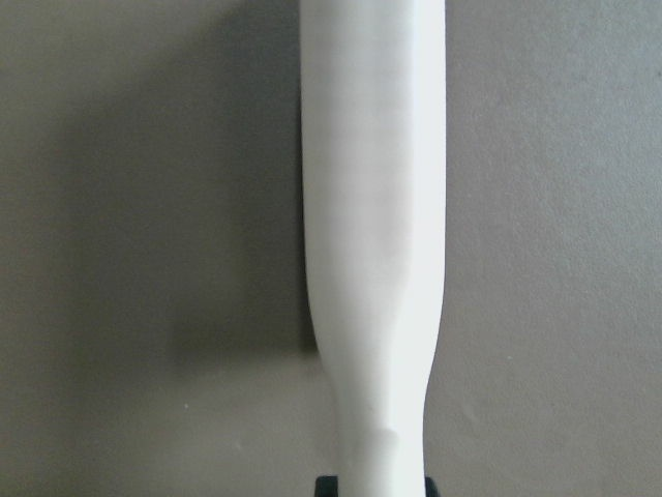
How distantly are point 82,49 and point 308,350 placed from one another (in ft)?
0.494

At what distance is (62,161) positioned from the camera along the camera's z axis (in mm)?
191

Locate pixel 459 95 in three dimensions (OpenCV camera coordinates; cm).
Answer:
(5.0, -6.0, 18.9)

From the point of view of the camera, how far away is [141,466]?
19.2 cm

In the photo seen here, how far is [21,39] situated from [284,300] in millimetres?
149

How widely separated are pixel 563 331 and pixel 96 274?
18.7cm

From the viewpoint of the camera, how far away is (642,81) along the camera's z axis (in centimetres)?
18.8

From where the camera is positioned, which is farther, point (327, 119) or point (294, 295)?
point (294, 295)

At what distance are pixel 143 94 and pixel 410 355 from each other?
0.485 feet

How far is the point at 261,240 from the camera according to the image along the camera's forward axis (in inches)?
7.51

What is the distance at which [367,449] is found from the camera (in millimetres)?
109

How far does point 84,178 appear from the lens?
7.52 inches

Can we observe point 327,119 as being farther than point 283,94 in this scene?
No

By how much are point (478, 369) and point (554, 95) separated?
112 mm

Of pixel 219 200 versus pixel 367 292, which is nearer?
pixel 367 292

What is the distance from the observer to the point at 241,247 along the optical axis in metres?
0.191

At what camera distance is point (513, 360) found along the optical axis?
190 millimetres

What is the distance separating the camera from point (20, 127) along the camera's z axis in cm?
19.1

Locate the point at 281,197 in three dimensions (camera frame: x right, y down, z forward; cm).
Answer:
(-2.0, -2.0, 19.0)

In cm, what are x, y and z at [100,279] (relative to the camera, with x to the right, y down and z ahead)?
(-9.3, 1.3, 19.2)

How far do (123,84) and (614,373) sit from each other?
8.93 inches
